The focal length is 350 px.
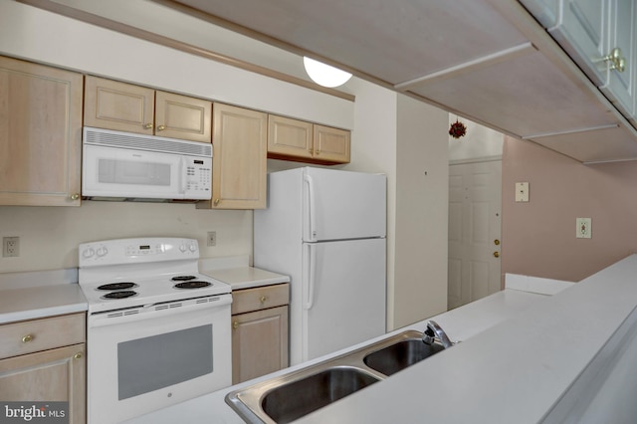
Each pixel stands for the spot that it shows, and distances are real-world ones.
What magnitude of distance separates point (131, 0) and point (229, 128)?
103cm

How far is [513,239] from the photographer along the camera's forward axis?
2395 mm

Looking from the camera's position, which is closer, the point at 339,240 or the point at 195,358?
the point at 195,358

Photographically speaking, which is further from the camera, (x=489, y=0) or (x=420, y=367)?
(x=420, y=367)

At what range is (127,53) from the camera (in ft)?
6.77

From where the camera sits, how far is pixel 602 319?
2.93 feet

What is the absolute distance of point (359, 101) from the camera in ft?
10.4

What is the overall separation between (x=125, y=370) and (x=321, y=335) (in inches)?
48.4

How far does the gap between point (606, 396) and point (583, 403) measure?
11.9 inches

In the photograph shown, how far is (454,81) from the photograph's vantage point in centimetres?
91

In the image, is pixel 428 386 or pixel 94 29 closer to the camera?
pixel 428 386

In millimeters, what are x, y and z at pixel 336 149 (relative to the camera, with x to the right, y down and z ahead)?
(161, -544, 3102)

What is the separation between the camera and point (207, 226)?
278 centimetres

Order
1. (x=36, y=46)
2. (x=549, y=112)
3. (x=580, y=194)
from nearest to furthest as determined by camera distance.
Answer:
(x=549, y=112), (x=36, y=46), (x=580, y=194)

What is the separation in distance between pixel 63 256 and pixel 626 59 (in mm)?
2860

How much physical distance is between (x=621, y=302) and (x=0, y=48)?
2739 mm

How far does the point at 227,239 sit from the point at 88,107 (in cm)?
132

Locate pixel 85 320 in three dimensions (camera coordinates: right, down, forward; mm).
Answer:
(-1158, 541, 1761)

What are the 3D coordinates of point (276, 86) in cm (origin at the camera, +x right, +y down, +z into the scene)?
(-32, -97, 272)

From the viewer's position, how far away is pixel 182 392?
199 centimetres

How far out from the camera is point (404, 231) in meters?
2.97

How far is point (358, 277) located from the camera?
2711 mm

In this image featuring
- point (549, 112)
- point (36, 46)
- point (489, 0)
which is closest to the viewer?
point (489, 0)
